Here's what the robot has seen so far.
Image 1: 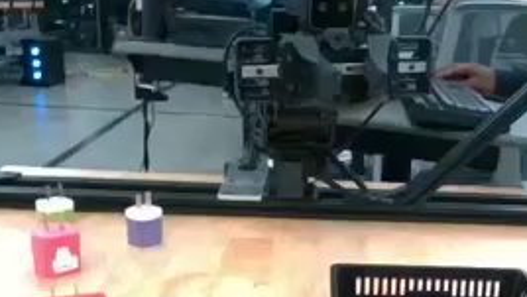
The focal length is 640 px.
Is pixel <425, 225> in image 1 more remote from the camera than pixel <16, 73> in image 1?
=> nope
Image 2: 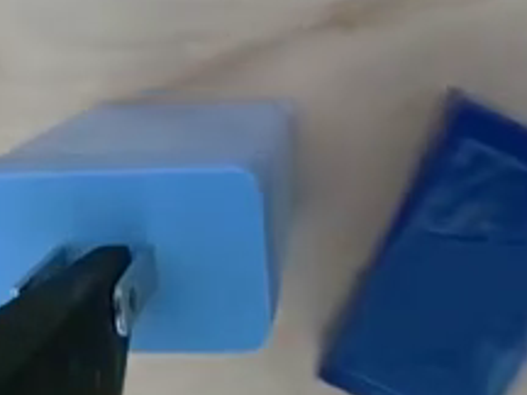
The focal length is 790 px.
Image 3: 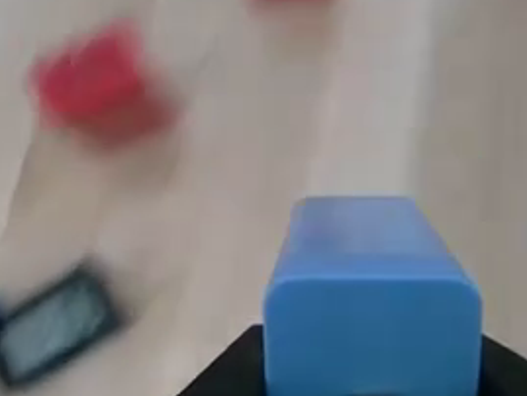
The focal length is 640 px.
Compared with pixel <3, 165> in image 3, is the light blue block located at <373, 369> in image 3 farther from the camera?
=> nope
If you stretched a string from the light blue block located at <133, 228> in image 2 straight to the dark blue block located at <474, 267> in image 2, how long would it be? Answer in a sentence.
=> A straight line from the light blue block located at <133, 228> in image 2 to the dark blue block located at <474, 267> in image 2 would be 0.07 m long.
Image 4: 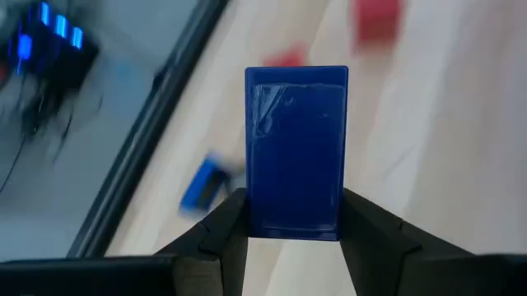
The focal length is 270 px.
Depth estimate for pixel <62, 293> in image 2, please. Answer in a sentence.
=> As far as I can tell, pixel <62, 293> in image 2 is 0.09 m from the camera.
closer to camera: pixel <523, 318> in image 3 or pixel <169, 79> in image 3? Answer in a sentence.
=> Between pixel <523, 318> in image 3 and pixel <169, 79> in image 3, the one closer to the camera is pixel <523, 318> in image 3.
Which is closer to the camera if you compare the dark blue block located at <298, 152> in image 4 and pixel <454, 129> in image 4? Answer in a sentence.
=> Comparing the dark blue block located at <298, 152> in image 4 with pixel <454, 129> in image 4, the nearer to the camera is the dark blue block located at <298, 152> in image 4.
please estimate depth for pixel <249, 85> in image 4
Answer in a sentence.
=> The camera is separated from pixel <249, 85> in image 4 by 0.09 m.
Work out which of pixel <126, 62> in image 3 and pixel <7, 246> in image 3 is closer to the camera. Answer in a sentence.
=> Pixel <126, 62> in image 3 and pixel <7, 246> in image 3 differ in depth, and the closer of them is pixel <126, 62> in image 3.
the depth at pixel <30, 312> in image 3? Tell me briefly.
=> Pixel <30, 312> in image 3 is at a depth of 0.29 m.
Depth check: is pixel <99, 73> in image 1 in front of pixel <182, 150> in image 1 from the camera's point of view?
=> nope
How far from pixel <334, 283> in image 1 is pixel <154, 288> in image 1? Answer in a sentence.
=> The segment joining pixel <154, 288> in image 1 and pixel <334, 283> in image 1 has a length of 0.18 m.
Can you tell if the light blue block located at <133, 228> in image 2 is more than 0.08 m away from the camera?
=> yep
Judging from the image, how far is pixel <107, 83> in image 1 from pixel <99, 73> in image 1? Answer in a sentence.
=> The real-world distance between pixel <107, 83> in image 1 and pixel <99, 73> in image 1 is approximately 0.13 m.
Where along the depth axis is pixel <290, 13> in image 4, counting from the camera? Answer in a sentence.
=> Along the camera's viewing axis, pixel <290, 13> in image 4 is 0.36 m out.
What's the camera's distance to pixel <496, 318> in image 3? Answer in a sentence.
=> Looking through the camera, pixel <496, 318> in image 3 is about 0.27 m away.
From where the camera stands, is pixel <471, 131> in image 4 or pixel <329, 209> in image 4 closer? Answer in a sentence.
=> In the comparison between pixel <471, 131> in image 4 and pixel <329, 209> in image 4, the closer to the camera is pixel <329, 209> in image 4.
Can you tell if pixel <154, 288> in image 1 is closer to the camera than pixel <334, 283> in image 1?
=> nope
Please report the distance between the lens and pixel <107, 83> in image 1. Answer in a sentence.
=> The distance between the lens and pixel <107, 83> in image 1 is 5.78 m.
